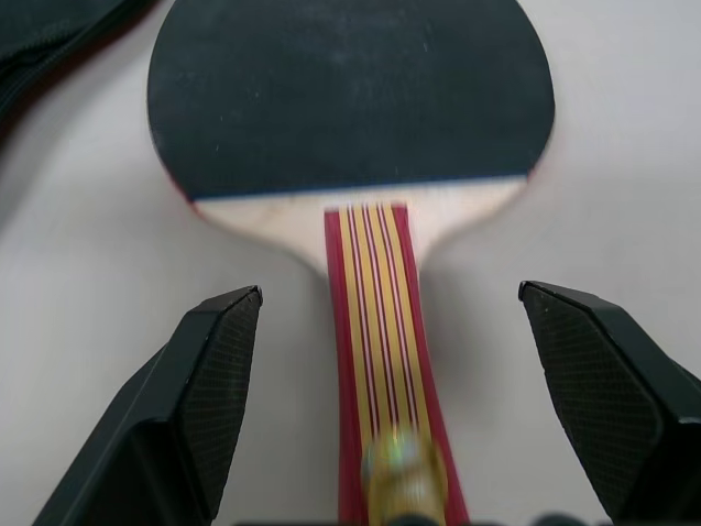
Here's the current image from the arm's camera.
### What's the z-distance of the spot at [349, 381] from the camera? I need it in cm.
~10.6 centimeters

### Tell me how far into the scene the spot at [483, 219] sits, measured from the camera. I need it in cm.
~14.6 centimeters

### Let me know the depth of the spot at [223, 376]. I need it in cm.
~7.6 centimeters

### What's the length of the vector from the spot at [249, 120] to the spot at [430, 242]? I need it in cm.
~7.5 centimeters

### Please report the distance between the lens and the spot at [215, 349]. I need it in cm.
~7.2 centimeters

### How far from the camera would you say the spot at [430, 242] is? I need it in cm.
~13.2 centimeters

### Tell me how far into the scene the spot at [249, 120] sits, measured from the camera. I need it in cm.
~15.0 centimeters

